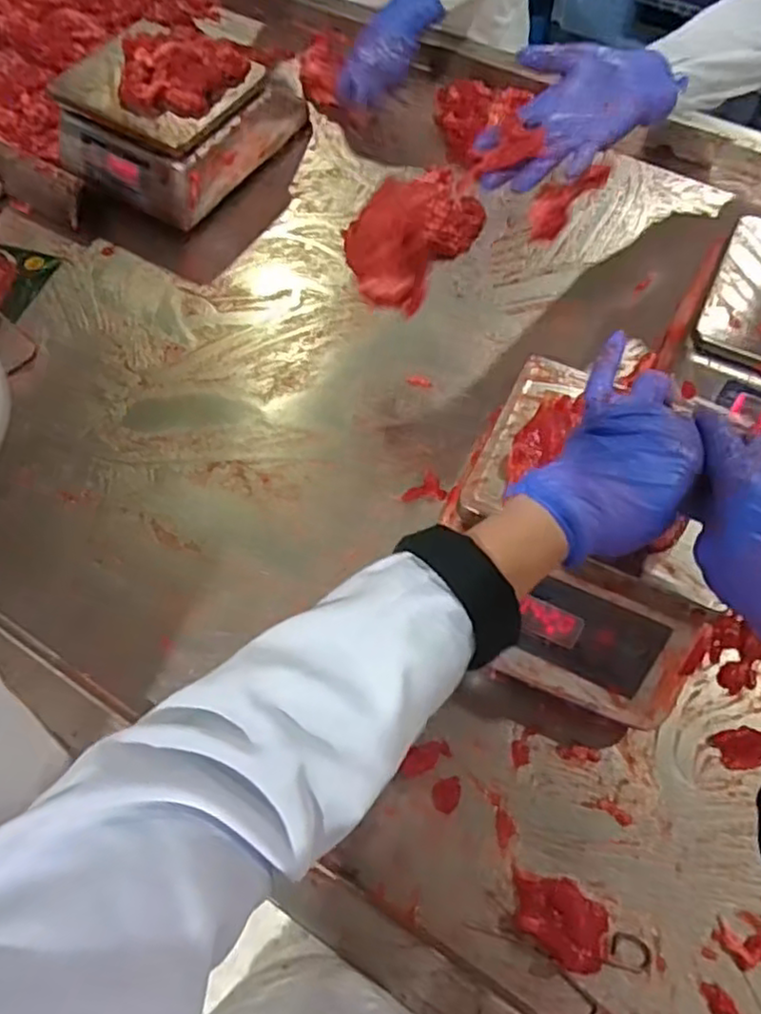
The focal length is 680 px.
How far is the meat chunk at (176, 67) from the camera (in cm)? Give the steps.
Edges: (120, 70), (250, 70)
Actual span ≈ 15.9 cm
Span in pixels = 250 - 120 = 130 px
Depth = focal length · actual span / span in pixels = 680 · 15.9 / 130 = 83.2 cm
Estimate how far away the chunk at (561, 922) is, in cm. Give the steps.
Edges: (512, 878), (606, 956)
Actual span ≈ 9.2 cm
Span in pixels = √((606 - 512)² + (956 - 878)²) = 122 px
Depth = focal length · actual span / span in pixels = 680 · 9.2 / 122 = 51.3 cm
